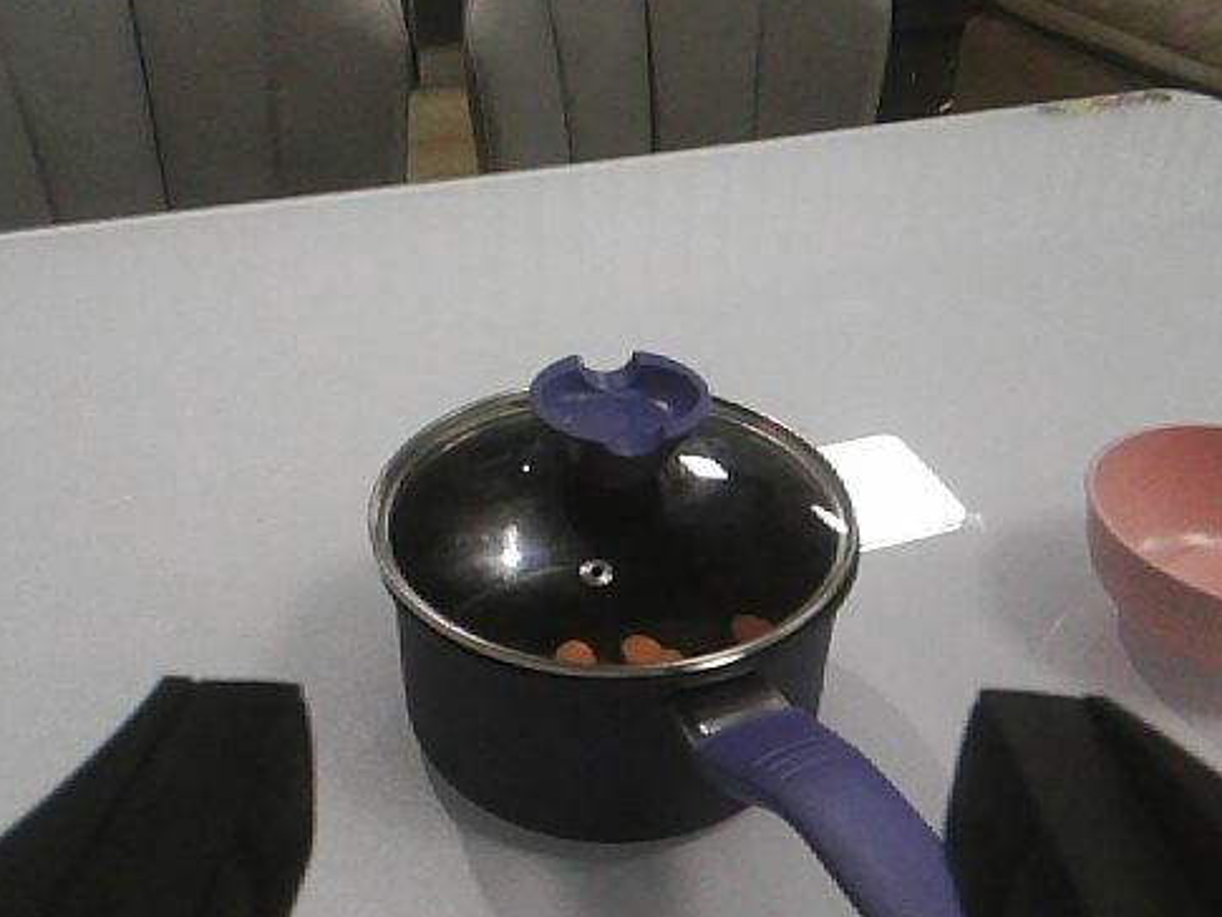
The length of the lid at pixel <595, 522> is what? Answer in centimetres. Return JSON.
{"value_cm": 16.5}
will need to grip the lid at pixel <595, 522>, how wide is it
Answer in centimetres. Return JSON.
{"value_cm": 10.2}
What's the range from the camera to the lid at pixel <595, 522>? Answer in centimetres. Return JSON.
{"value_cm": 41.5}
